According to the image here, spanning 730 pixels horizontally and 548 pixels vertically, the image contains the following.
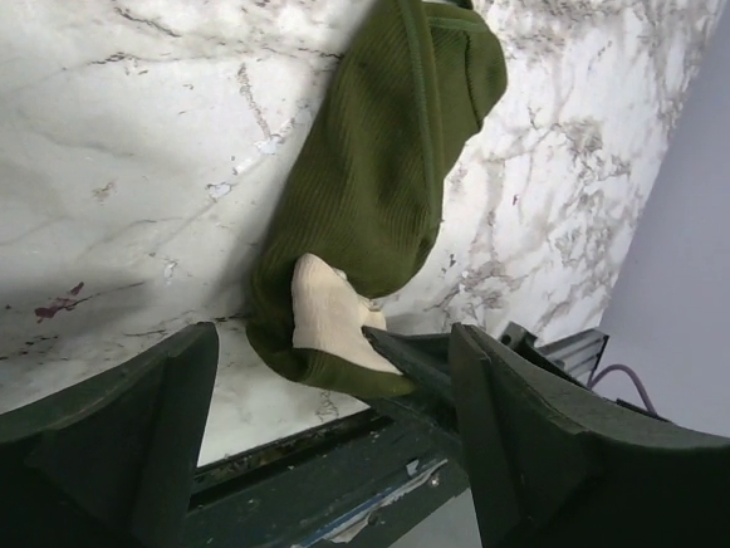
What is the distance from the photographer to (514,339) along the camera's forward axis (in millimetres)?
260

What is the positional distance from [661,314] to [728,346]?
0.286 ft

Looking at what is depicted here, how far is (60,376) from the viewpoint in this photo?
143mm

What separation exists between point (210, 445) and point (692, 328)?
2.367ft

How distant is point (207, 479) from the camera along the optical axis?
212mm

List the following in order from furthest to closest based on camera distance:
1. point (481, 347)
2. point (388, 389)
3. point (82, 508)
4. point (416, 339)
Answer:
point (416, 339) > point (388, 389) > point (481, 347) > point (82, 508)

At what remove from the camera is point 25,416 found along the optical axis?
7.6 centimetres

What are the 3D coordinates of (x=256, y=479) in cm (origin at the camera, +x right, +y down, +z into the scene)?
(-5.3, 10.0, 23.9)

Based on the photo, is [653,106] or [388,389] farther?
[653,106]

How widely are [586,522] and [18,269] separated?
137 mm

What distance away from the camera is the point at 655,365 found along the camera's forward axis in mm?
729

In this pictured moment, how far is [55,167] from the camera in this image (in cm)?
12.3

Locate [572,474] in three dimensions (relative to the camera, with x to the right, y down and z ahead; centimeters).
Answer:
(2.9, 2.8, 6.8)

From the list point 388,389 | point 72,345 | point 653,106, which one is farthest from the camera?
point 653,106

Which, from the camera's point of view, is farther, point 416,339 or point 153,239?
point 416,339

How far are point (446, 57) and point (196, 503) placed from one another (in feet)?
0.71

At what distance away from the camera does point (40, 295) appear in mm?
131

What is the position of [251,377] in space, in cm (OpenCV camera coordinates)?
(-4.7, 4.3, 20.6)

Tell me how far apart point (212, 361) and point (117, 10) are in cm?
9.6

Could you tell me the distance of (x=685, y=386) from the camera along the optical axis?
2.324ft

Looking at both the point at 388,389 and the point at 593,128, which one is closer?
the point at 388,389

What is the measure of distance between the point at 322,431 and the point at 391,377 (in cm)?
8.5

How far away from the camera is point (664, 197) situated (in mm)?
705
